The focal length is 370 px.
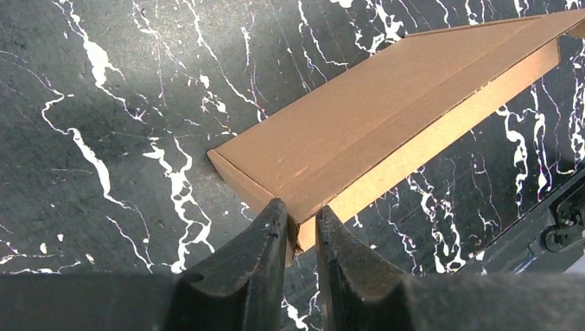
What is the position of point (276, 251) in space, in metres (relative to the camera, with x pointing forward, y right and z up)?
(0.099, -0.004, -0.023)

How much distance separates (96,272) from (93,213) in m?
0.043

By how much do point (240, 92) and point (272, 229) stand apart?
0.633ft

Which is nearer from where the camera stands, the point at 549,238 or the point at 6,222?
the point at 6,222

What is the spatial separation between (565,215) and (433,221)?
0.227 meters

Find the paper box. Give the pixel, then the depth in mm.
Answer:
(395, 112), 200 mm

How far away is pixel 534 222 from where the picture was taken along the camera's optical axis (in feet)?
1.504

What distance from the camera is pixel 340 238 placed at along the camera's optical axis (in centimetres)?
9.8

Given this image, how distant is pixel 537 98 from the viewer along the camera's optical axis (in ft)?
1.357

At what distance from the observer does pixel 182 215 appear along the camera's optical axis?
283 millimetres

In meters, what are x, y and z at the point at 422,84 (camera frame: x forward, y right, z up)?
(0.216, 0.076, 0.048)

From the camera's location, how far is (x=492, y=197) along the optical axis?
0.417 m

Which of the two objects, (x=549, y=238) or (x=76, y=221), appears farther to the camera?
(x=549, y=238)

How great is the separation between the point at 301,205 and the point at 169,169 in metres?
0.147

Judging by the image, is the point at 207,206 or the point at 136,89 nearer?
the point at 136,89

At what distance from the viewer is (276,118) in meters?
0.280

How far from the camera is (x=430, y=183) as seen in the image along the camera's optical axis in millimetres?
375

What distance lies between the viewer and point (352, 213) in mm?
165
